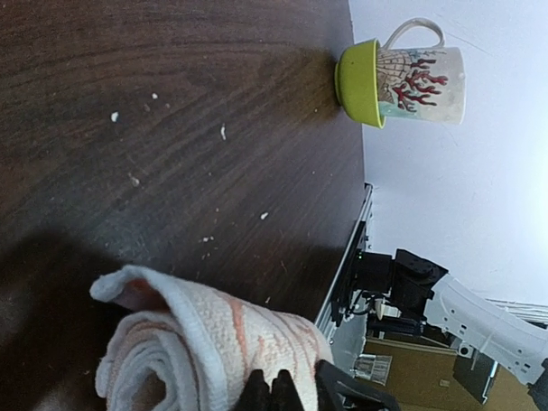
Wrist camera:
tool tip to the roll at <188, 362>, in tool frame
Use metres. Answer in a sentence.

Travel 0.022m left, 0.023m up and 0.011m back.

